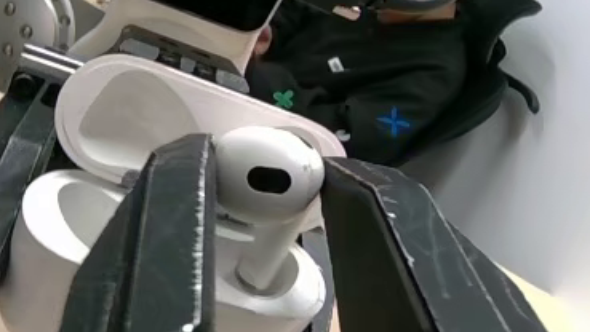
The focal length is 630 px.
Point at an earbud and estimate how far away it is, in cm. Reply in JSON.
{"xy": [266, 181], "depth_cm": 9.8}
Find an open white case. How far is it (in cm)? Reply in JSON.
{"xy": [47, 280], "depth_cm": 9.5}
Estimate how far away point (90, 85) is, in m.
0.120
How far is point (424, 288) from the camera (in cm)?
6.5
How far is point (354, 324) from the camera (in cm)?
8.1
